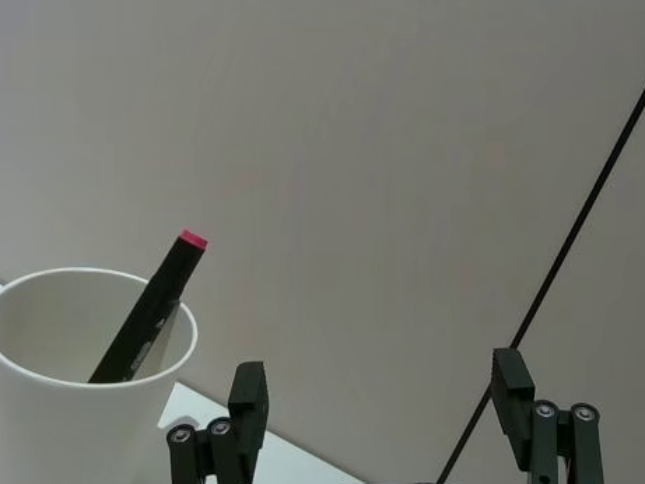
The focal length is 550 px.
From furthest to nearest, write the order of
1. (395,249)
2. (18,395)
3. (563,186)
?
(395,249) > (563,186) > (18,395)

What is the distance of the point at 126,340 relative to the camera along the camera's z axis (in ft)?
0.903

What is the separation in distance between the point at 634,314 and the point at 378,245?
0.139 metres

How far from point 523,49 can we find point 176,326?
218 mm

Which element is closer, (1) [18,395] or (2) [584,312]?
(1) [18,395]

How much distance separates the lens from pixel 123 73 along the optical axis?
1.145 ft

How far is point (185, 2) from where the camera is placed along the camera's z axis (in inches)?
12.47

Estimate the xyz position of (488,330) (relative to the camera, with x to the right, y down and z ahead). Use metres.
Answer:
(0.093, 0.050, 0.305)

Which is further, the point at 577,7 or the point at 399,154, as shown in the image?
the point at 399,154

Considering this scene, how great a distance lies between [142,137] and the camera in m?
0.359

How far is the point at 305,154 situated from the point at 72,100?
17.2 cm

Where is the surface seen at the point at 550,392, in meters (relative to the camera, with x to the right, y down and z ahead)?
(0.127, 0.084, 0.302)

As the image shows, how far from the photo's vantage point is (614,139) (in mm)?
249

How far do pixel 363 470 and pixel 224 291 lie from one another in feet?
0.491

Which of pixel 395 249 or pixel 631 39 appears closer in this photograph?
pixel 631 39

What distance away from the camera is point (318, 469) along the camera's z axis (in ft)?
1.206

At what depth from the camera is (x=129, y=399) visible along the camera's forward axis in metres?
0.239

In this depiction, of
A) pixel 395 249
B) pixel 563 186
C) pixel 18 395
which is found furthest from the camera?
pixel 395 249

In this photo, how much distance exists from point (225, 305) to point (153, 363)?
91 millimetres

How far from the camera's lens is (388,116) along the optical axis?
29.0 cm

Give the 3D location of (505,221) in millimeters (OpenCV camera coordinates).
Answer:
(96, -11, 282)

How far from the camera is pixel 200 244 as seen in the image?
285mm

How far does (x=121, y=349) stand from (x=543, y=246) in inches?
8.53
